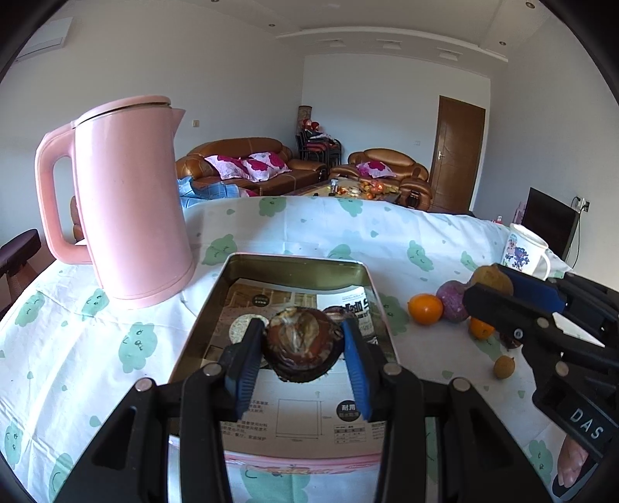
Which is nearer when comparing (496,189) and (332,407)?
(332,407)

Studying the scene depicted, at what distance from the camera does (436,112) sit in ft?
9.721

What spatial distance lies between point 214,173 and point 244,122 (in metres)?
1.296

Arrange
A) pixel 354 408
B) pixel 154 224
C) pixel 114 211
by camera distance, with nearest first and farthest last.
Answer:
pixel 354 408
pixel 114 211
pixel 154 224

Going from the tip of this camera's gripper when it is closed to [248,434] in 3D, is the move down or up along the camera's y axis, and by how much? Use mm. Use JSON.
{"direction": "down", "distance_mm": 83}

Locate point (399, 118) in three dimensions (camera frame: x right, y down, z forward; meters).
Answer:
(1.688, -2.555, 3.295)

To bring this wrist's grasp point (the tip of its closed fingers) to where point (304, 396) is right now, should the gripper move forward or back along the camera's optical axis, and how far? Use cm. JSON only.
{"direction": "forward", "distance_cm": 3.2}

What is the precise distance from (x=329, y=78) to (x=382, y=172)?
7.473 ft

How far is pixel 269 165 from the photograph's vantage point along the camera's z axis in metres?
2.693

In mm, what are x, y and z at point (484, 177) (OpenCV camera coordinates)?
(3083, -1481, 2923)

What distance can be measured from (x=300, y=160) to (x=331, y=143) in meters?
0.716

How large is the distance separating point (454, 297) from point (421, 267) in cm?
13.2

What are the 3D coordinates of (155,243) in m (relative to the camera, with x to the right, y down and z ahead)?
(-0.160, -0.023, 0.221)

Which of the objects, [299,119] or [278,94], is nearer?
[278,94]

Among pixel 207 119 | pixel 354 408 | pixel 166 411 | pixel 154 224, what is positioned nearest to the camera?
pixel 166 411

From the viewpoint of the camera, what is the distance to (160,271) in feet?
0.764

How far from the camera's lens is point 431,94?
2.846 m

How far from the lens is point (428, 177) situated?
3289 millimetres

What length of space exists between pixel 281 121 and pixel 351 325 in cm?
424.9

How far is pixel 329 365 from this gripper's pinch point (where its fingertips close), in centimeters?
3.3

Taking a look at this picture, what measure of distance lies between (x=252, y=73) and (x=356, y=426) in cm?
387.2

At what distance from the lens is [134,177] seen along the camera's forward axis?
0.176m

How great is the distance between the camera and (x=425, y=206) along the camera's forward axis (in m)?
2.880

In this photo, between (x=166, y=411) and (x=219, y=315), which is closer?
(x=166, y=411)

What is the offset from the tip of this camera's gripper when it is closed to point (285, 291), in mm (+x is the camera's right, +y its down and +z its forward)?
(-20, -4, 139)

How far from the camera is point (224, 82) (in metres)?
2.254

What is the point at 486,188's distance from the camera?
2862 mm
